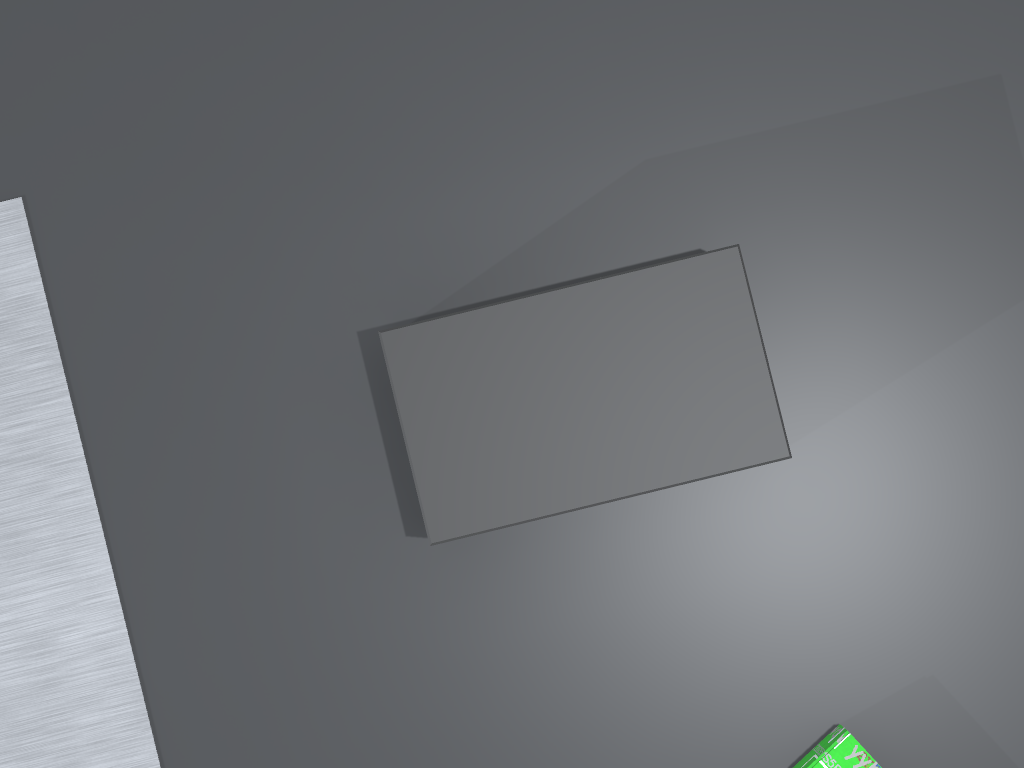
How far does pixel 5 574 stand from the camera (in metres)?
0.601

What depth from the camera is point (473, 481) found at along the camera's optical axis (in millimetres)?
559

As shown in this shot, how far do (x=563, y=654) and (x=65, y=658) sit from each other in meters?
0.170

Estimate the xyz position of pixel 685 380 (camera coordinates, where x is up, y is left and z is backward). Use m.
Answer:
(0.001, -0.055, -0.560)

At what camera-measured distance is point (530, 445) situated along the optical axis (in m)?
0.559

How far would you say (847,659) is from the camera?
1.972ft

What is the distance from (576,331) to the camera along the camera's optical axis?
22.06 inches

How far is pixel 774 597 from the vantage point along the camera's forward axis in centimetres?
60.2

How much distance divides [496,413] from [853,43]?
7.24 inches

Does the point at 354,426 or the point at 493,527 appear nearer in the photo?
the point at 493,527

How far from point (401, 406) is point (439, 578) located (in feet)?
0.242

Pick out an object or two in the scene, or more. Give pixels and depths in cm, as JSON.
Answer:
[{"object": "box", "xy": [584, 394], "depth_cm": 56.0}]

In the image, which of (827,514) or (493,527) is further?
(827,514)

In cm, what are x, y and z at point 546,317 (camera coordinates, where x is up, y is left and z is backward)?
(2.1, -1.1, -56.0)

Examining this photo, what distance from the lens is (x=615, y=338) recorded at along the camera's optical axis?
56.0 centimetres

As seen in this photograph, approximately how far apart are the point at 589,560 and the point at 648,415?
0.068m

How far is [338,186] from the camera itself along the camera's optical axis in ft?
1.990
